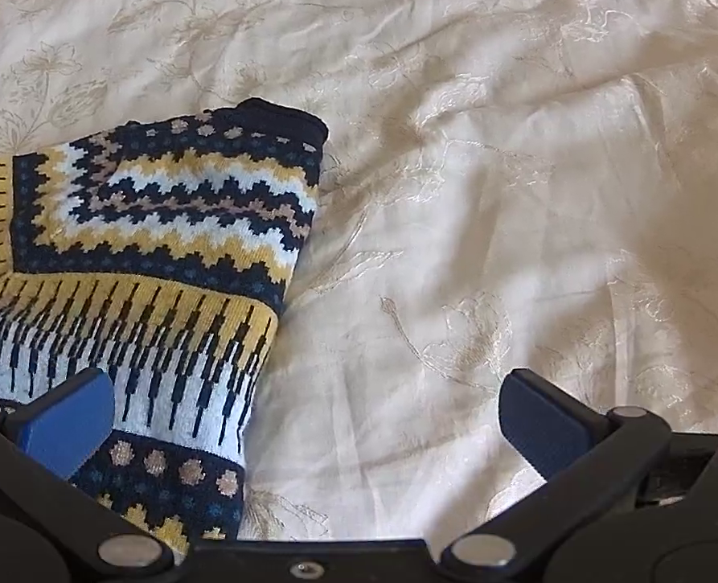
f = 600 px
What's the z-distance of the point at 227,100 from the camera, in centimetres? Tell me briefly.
I'd say 45.3 centimeters.
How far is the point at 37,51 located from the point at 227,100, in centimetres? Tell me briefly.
~22.0 centimeters
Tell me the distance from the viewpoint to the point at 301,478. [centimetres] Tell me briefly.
It's roughly 28.7 centimeters from the lens.
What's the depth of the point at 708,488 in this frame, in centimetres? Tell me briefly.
Looks like 6.9 centimeters.
